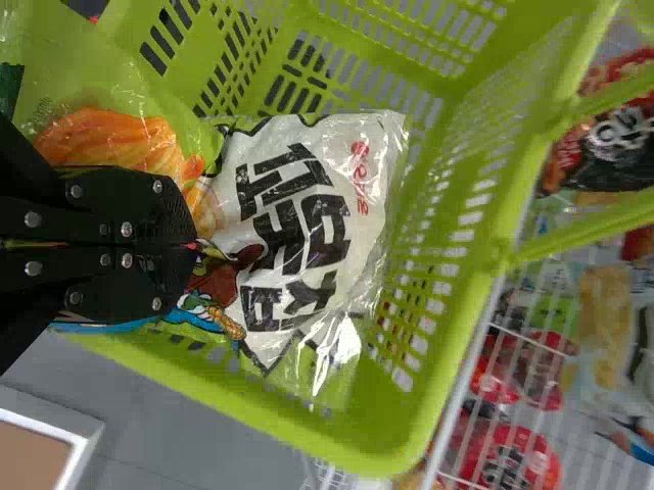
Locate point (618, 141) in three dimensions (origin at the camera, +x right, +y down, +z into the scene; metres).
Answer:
(0.277, -0.098, 0.384)

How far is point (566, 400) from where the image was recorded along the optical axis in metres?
0.423

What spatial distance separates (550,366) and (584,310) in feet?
0.252

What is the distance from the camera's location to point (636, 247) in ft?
1.467

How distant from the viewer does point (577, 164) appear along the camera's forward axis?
0.410m

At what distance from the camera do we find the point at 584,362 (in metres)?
0.415

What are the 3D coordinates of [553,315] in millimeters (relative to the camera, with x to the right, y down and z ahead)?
(270, 90, 488)

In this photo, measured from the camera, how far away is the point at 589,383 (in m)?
0.404

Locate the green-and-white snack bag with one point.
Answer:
(307,214)

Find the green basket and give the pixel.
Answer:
(481, 224)

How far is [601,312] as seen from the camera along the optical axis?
414 millimetres

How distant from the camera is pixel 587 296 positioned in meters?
0.438

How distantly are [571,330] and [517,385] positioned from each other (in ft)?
0.324

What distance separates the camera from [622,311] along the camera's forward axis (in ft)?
1.294

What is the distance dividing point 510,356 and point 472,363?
0.342 feet
